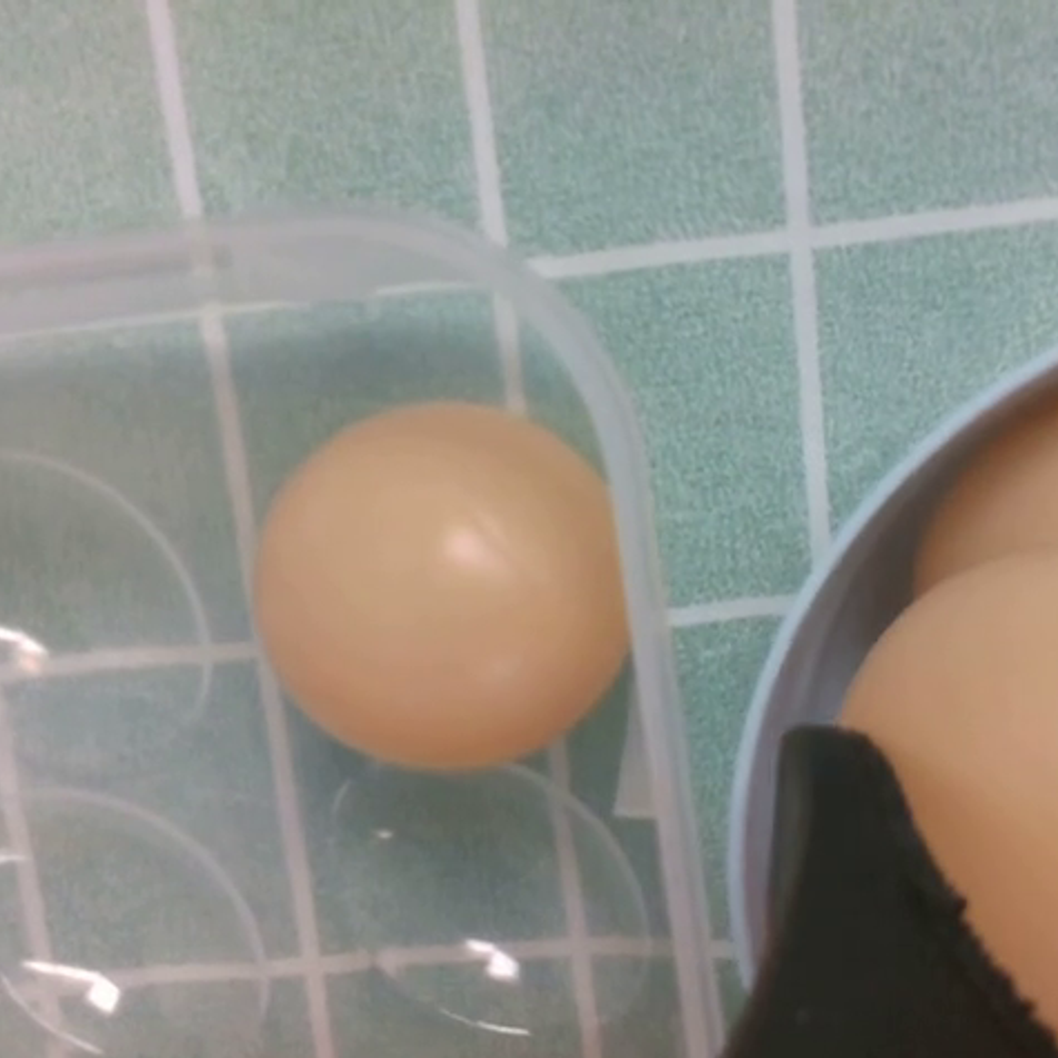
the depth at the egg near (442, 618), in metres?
0.149m

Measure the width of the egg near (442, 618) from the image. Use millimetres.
42mm

